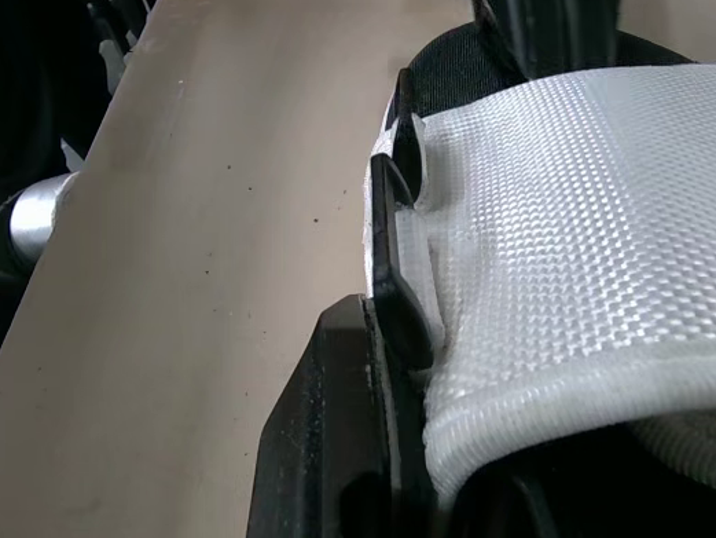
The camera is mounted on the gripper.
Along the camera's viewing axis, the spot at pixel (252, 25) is 0.193 metres out.
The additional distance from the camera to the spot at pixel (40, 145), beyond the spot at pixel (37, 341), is 0.692 metres.
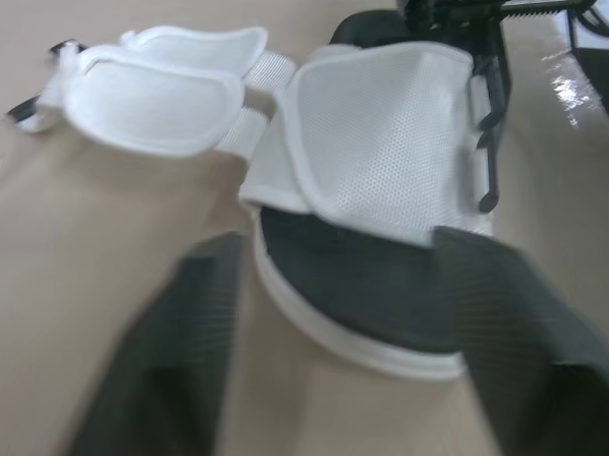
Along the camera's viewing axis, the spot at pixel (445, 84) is 0.171 metres out.
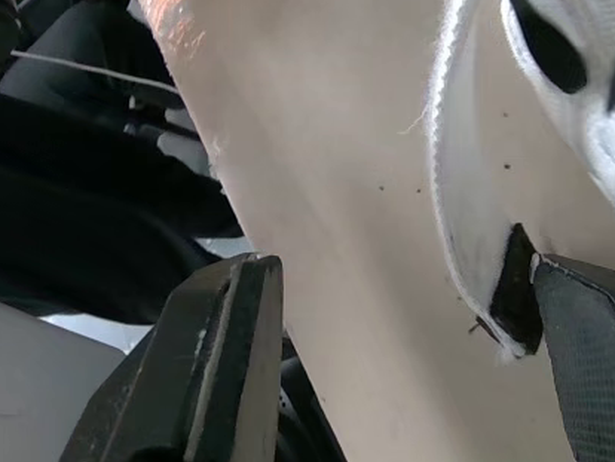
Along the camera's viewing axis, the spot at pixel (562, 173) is 0.108 metres out.
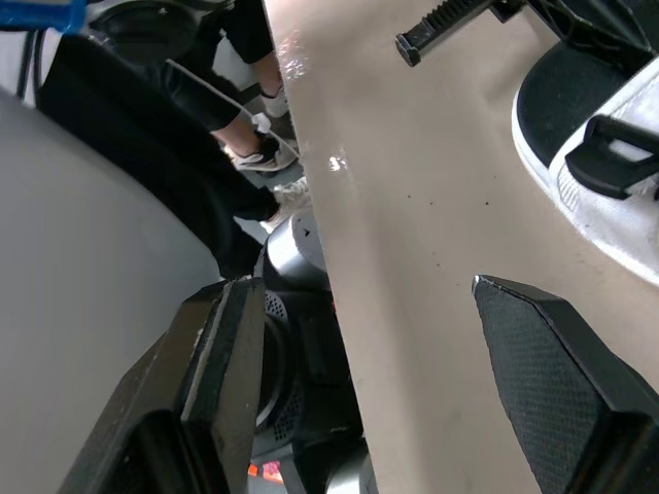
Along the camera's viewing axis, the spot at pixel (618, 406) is 0.057 metres out.
